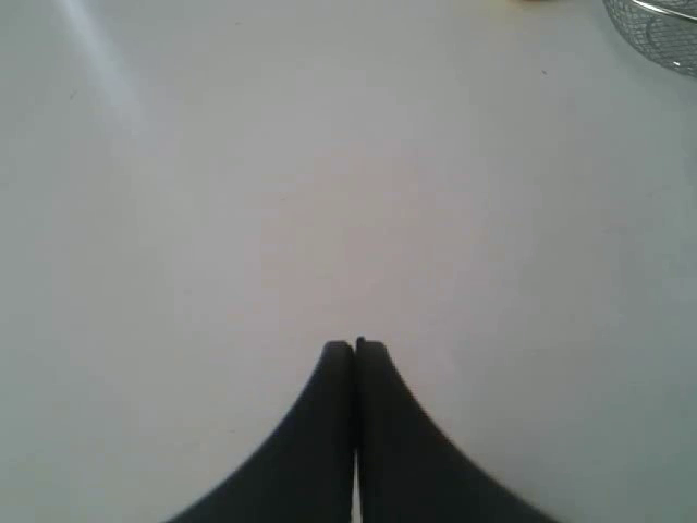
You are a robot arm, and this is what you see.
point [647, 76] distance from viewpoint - 35.6 cm
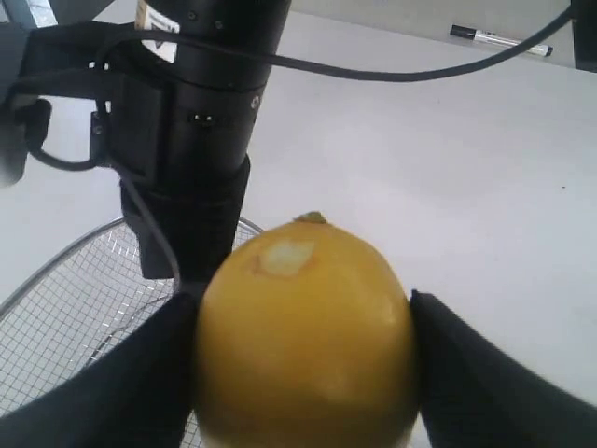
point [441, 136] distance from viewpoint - 51.6 cm
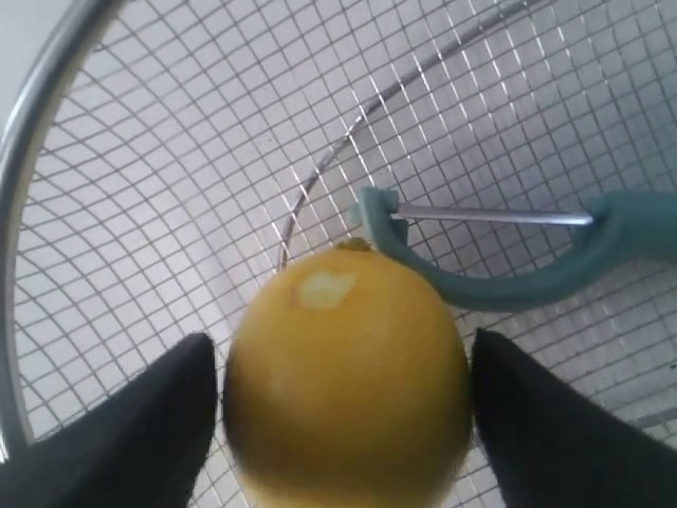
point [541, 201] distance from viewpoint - 15.1 cm
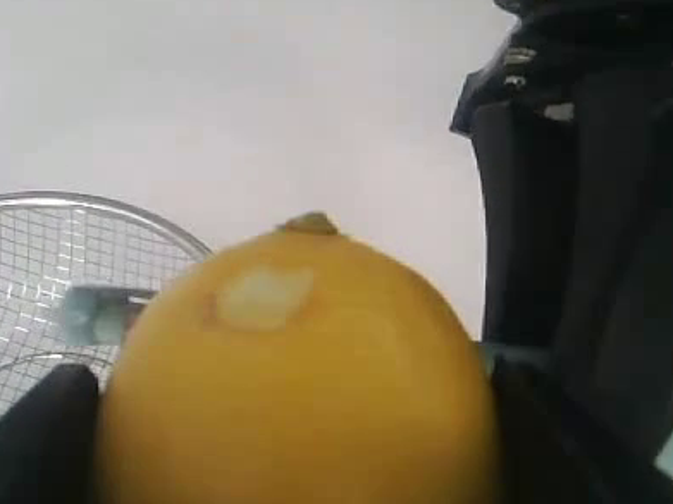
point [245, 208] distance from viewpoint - 43.4 cm
